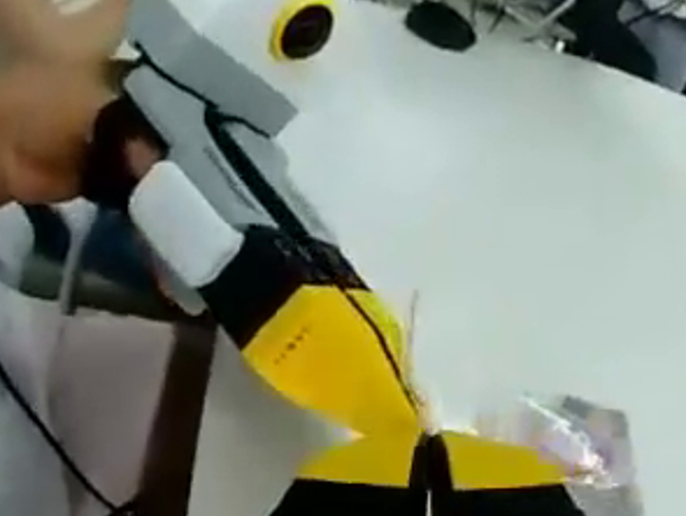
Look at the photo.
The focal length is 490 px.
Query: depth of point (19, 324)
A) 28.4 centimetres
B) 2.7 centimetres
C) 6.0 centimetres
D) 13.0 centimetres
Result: A) 28.4 centimetres
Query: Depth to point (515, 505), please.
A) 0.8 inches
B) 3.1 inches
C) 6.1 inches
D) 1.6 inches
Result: B) 3.1 inches
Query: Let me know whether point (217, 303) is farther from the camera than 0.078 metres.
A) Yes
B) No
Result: A) Yes
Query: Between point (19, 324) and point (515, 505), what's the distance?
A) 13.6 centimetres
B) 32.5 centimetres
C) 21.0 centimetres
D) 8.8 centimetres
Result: B) 32.5 centimetres
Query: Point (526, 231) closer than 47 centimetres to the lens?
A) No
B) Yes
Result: B) Yes
